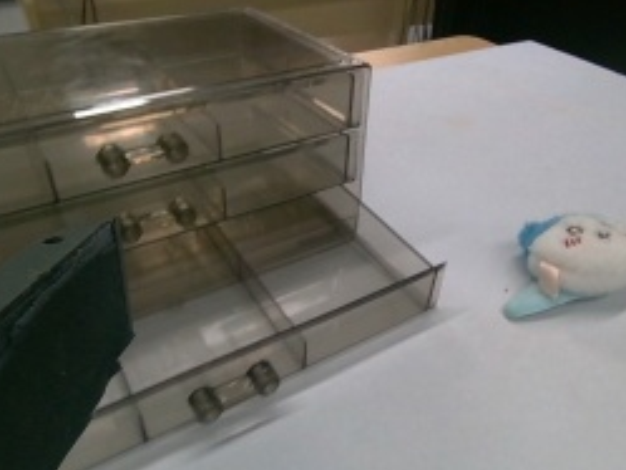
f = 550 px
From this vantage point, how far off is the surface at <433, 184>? Estimated at 37.2 cm.
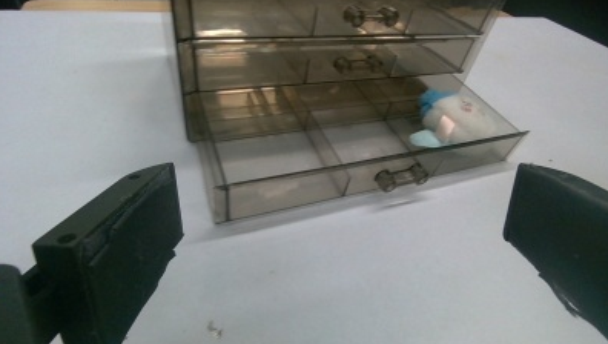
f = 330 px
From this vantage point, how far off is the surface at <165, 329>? Estimated at 14.5 cm.
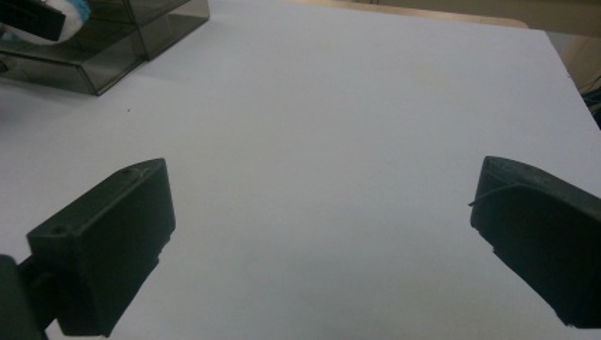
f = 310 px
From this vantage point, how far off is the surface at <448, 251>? Estimated at 16.4 cm.
